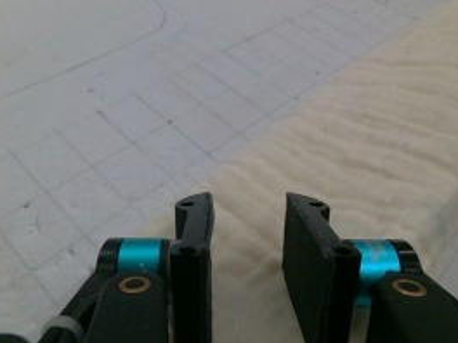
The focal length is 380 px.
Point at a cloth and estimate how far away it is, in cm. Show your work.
Pixel: (389, 144)
Endpoints: (269, 130), (448, 236)
Apparent size = √((448 - 269)² + (236 - 130)²) = 208 px
Real size ≈ 7.3 cm
Distance = focal length · real size / apparent size = 380 · 7.3 / 208 = 13.3 cm
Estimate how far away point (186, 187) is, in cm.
14.3
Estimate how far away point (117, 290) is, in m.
0.07
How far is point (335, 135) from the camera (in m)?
0.14
